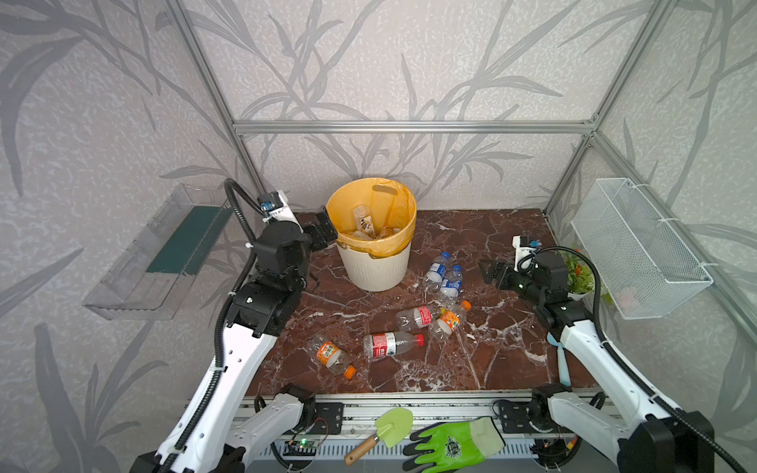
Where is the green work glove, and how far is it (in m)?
(443, 447), 0.697 m
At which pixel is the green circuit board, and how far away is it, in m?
(301, 444), 0.719 m
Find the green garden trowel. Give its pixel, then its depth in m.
(392, 425), 0.732 m
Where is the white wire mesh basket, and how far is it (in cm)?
(655, 278), 61.9 cm
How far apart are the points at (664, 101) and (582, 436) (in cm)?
81.8
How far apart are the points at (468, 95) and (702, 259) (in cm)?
71.3
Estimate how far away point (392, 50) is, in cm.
81.0
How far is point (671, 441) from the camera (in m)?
0.382
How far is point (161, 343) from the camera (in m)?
0.704
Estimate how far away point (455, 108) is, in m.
0.936
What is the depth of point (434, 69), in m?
0.849
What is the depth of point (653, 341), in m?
0.770
